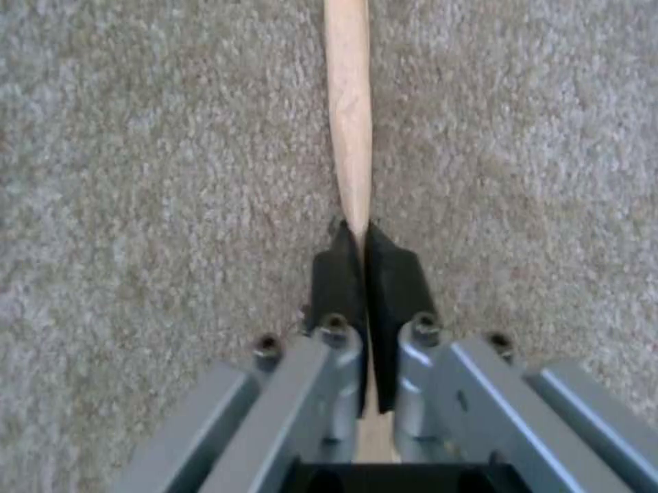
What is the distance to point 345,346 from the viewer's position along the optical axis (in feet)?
0.295

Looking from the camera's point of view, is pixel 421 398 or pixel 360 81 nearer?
pixel 421 398

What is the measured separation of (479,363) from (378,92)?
11.0 centimetres

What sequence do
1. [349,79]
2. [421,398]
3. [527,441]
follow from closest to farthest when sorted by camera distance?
[527,441] < [421,398] < [349,79]

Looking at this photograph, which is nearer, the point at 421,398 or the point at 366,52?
the point at 421,398

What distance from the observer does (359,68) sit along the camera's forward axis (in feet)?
0.462

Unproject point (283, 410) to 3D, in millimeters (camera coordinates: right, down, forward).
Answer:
(-9, 24, 66)

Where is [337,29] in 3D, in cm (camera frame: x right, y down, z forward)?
(0.3, -6.9, 14.0)

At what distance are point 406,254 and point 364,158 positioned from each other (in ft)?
0.126

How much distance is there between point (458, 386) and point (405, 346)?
17 mm

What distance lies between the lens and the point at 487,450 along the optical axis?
70mm

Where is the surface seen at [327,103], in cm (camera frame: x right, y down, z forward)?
(-0.1, -4.9, 15.2)

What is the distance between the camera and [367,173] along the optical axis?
5.61 inches

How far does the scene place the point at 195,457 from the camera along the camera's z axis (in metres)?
0.062

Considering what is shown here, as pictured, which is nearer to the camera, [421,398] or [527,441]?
[527,441]

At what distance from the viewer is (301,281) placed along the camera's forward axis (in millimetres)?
149

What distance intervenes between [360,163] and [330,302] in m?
0.056

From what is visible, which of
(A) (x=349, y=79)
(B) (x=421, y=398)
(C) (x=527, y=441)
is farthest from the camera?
(A) (x=349, y=79)

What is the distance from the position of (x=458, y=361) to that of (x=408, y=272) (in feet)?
0.127

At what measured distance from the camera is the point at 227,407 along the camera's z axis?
2.79 inches

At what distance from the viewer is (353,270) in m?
0.116

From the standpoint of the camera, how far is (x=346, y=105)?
0.461 ft
